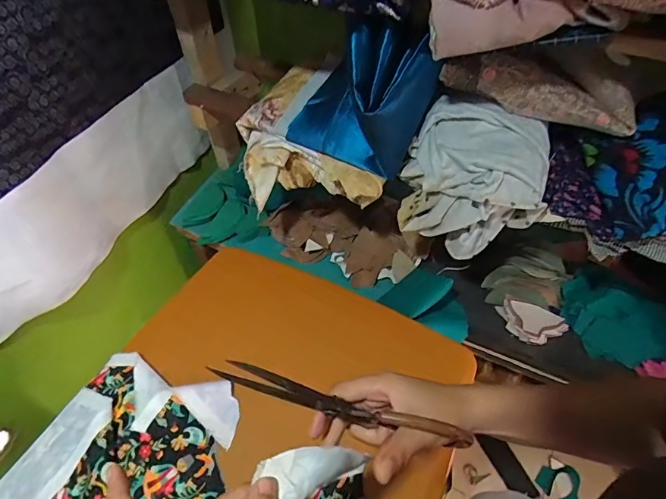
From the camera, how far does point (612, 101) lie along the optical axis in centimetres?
52.2

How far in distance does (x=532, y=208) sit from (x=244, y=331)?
0.46 m

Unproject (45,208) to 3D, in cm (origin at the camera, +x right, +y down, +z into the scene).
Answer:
(-46.8, -6.7, 69.7)

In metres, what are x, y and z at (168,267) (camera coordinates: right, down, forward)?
(-0.414, 0.045, 1.076)

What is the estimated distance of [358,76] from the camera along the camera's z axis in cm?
52.9

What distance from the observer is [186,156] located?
99.4 cm

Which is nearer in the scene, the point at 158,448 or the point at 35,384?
the point at 158,448

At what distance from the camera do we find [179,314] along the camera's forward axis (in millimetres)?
900

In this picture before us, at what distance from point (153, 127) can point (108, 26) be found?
20.6cm

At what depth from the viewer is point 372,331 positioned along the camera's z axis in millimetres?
664

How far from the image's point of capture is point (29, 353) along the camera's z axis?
0.82m

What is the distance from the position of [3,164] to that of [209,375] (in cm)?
43.2

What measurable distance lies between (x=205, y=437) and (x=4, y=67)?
0.56 meters

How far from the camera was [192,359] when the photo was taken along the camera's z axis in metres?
0.75

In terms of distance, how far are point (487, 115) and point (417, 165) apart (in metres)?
0.11

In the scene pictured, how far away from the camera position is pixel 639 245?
1.760 ft

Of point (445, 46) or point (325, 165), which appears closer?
point (445, 46)

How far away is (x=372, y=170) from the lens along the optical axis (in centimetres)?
61.8

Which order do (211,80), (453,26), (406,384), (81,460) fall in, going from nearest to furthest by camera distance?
(406,384)
(453,26)
(81,460)
(211,80)

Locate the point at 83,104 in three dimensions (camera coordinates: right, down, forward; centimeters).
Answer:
(-40.9, -23.8, 70.2)

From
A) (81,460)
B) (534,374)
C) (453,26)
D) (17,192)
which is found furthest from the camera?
(534,374)

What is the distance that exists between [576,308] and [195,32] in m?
0.83

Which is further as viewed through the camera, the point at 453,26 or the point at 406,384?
the point at 453,26
